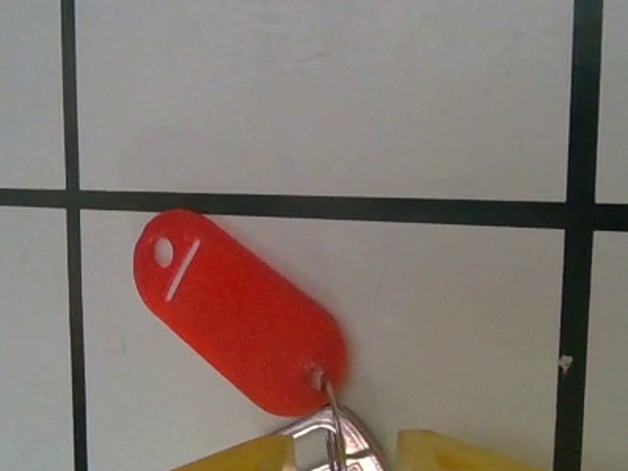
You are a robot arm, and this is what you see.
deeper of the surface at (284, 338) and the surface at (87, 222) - The surface at (87, 222)
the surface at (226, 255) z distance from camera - 115 millimetres
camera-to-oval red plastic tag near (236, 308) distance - 114 millimetres
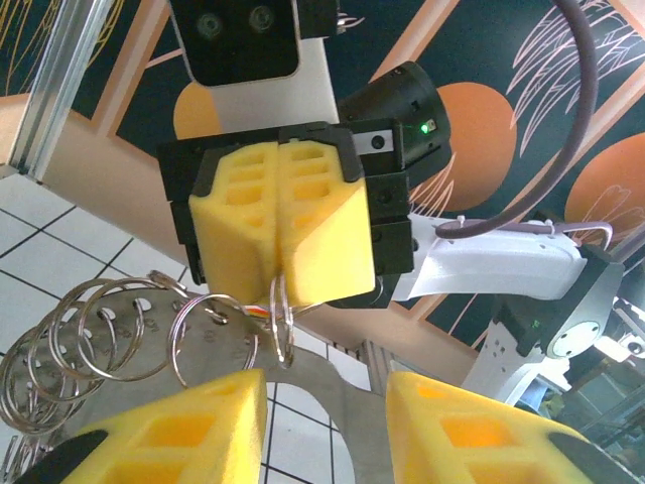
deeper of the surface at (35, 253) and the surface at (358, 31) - The surface at (358, 31)
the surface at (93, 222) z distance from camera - 639 millimetres
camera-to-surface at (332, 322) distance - 865 millimetres
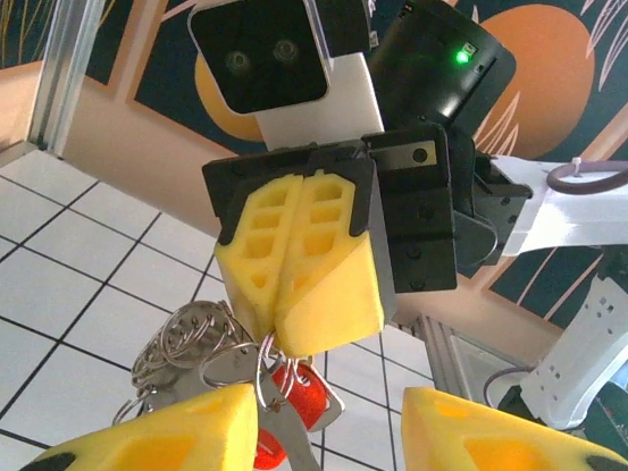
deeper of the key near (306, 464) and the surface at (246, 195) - The surface at (246, 195)
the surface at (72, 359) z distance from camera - 435 millimetres
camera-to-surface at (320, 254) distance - 135 millimetres
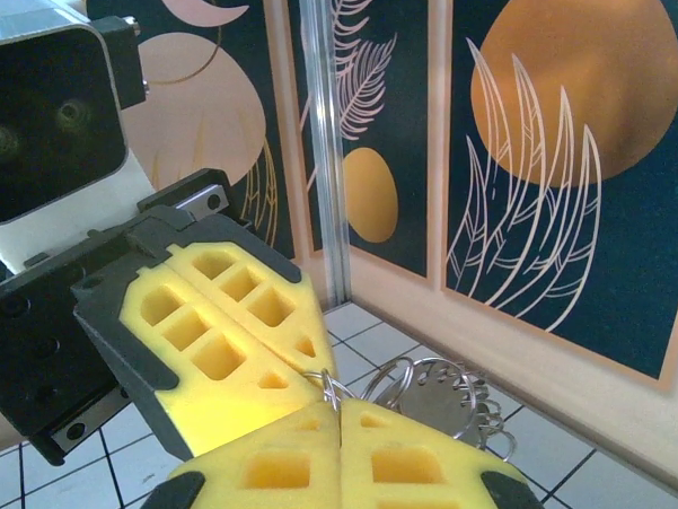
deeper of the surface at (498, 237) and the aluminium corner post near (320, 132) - The aluminium corner post near (320, 132)
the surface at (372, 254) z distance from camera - 869 millimetres
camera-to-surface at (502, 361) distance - 676 millimetres
